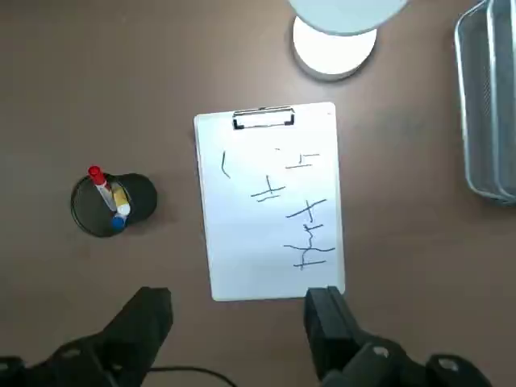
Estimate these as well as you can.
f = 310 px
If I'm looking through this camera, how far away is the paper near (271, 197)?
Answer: 49.9 centimetres.
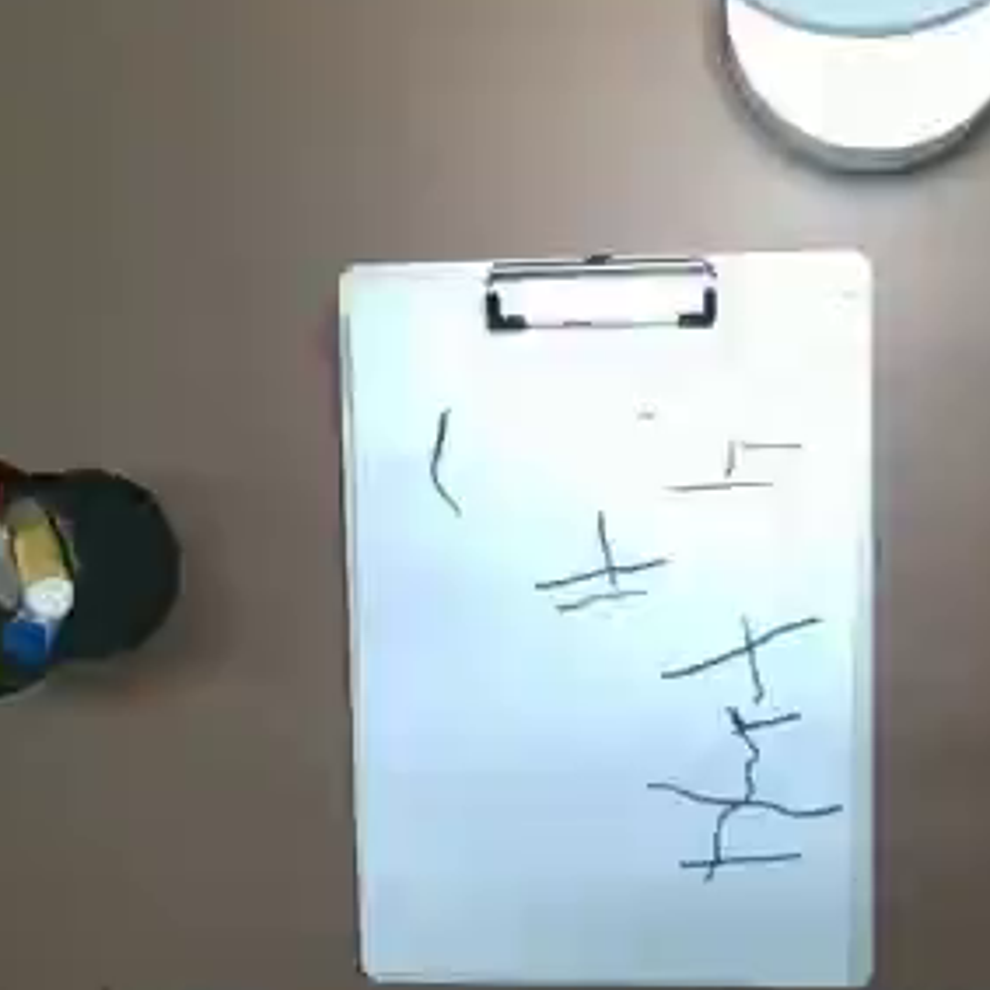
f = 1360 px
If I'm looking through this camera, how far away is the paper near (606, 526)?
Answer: 56.6 centimetres.
